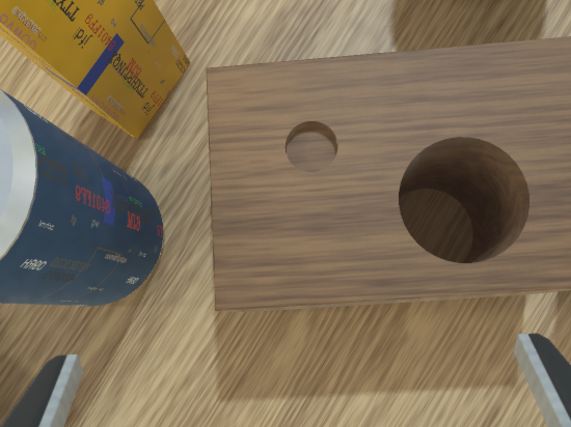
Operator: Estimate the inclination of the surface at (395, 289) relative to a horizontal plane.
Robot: 0°.
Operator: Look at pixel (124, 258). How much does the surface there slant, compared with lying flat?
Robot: 90°.
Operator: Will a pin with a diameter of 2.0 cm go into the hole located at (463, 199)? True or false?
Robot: True.
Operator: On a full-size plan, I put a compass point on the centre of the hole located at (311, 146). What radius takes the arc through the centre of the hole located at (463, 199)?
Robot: 5.3 cm.
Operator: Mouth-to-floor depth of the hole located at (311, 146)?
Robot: 0.5 cm.
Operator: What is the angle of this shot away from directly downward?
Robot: 11°.
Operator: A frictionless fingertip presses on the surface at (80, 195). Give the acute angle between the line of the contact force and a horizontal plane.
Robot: 0°.
